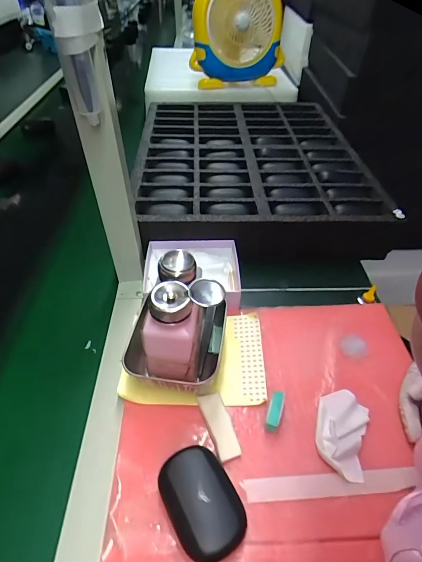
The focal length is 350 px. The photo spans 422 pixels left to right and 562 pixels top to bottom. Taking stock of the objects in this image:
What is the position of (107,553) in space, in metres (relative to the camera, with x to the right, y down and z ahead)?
(-0.085, 0.225, 0.287)

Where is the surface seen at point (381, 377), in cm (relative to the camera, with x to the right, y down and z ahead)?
(20.1, 11.5, 41.1)

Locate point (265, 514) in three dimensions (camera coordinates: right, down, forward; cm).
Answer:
(4.8, 20.8, 31.0)

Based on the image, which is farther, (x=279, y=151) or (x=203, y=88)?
(x=203, y=88)

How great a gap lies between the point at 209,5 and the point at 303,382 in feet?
3.400

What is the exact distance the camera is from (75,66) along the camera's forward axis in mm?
298

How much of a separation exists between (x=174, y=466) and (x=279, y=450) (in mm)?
108

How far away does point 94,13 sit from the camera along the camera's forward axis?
304mm

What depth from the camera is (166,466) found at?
31.0cm

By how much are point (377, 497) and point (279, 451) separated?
93 mm

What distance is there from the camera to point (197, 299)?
0.315 m

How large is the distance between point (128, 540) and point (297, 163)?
0.617m

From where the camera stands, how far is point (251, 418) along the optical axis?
0.369 metres

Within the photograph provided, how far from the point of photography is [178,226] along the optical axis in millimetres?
513

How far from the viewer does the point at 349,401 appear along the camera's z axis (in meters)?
0.380

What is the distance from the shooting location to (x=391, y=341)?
44.9 centimetres

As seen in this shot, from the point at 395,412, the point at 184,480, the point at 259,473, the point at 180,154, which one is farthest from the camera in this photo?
the point at 180,154

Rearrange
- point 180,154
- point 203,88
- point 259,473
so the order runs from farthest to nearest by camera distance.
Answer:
point 203,88 → point 180,154 → point 259,473

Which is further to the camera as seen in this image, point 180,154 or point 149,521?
point 180,154

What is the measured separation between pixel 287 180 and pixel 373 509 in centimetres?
47.9

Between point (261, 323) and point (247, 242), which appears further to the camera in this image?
point (247, 242)

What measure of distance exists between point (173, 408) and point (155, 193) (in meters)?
0.343

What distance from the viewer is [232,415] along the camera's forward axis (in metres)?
0.371
